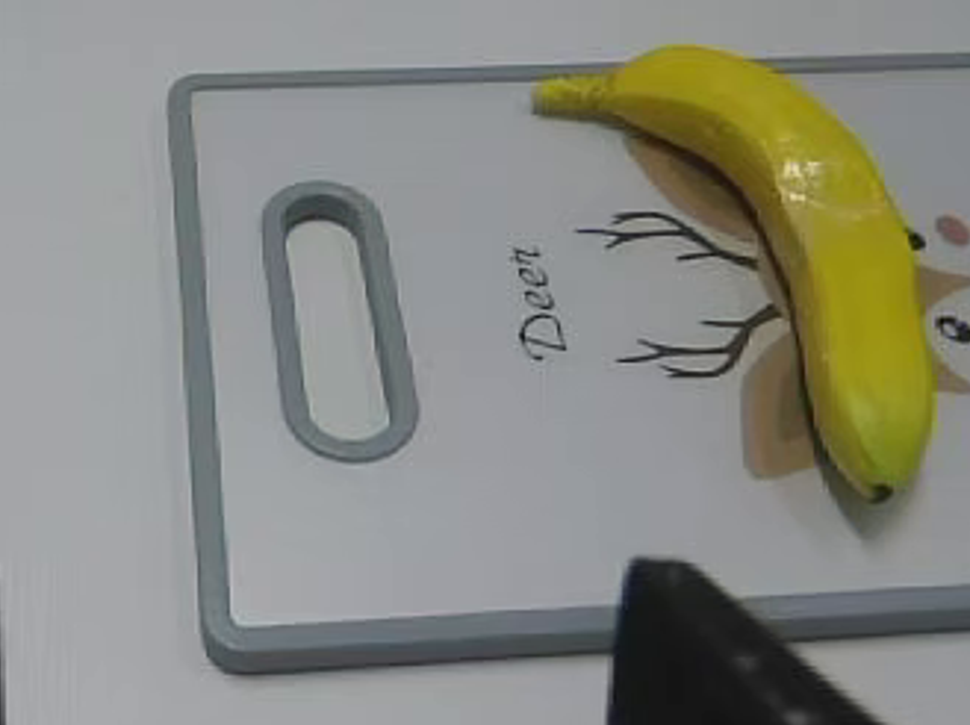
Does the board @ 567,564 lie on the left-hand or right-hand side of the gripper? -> Right, I think.
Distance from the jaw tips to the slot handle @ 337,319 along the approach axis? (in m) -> 0.321 m ahead.
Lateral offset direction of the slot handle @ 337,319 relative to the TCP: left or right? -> For the slot handle @ 337,319, it's right.
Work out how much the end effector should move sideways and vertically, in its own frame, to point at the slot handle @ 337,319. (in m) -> It's 0.015 m right and 0.098 m down in the gripper's frame.
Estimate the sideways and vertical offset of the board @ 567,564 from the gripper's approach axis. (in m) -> The in-plane displacement from the gripper axis to the board @ 567,564 amounts to 0.076 m right and 0.138 m down.
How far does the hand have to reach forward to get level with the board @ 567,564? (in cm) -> 24.2 cm or so.
